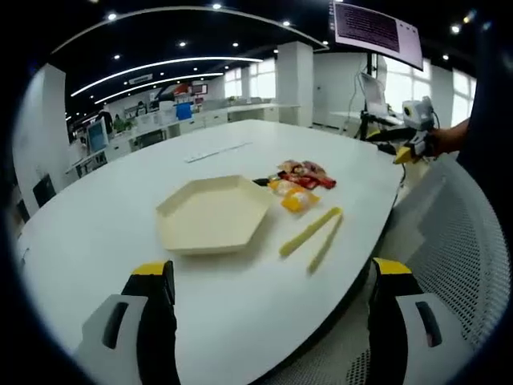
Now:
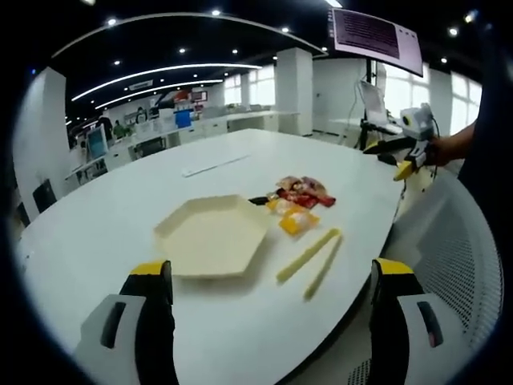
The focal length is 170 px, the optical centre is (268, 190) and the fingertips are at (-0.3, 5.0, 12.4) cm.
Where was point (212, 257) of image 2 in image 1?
[215, 233]
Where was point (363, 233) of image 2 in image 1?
[363, 213]
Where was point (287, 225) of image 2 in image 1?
[289, 204]
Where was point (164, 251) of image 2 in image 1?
[166, 229]
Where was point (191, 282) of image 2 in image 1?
[193, 258]
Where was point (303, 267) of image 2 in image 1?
[305, 243]
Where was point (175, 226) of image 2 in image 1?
[177, 205]
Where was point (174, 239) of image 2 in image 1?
[176, 217]
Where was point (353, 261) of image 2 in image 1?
[354, 240]
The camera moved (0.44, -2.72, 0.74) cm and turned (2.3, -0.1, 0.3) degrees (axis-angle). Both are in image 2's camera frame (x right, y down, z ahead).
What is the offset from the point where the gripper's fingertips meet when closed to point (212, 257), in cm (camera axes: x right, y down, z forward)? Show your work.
In image 1: (215, 233)
Lens distortion: too large to triangulate
Depth ≈ 24.3 cm
Right of the camera ≈ -8.8 cm
Down from the camera ≈ 10.6 cm
Offset = (right, down, depth) - fingertips = (-8.8, 10.6, 24.3) - (-0.3, 5.0, 12.4) = (-8.5, 5.6, 11.9) cm
If I closed now, would that point be between the fingertips? no
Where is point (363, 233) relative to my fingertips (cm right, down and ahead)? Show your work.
In image 1: (363, 213)
Lens distortion: too large to triangulate
Depth ≈ 28.3 cm
Right of the camera ≈ 18.3 cm
Down from the camera ≈ 8.2 cm
Offset = (right, down, depth) - fingertips = (18.3, 8.2, 28.3) - (-0.3, 5.0, 12.4) = (18.6, 3.2, 15.9) cm
If I closed now, would that point be between the fingertips? no
